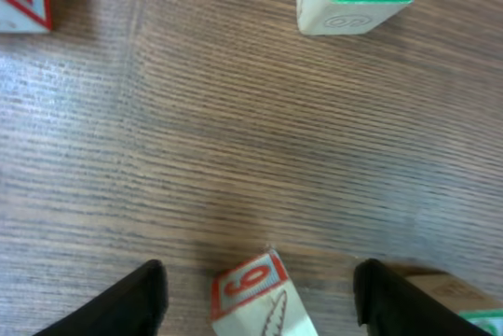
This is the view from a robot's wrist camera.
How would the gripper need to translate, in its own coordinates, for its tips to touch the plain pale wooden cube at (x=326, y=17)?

The plain pale wooden cube at (x=326, y=17) is 2.3 cm right, 7.3 cm up and 5.4 cm forward.

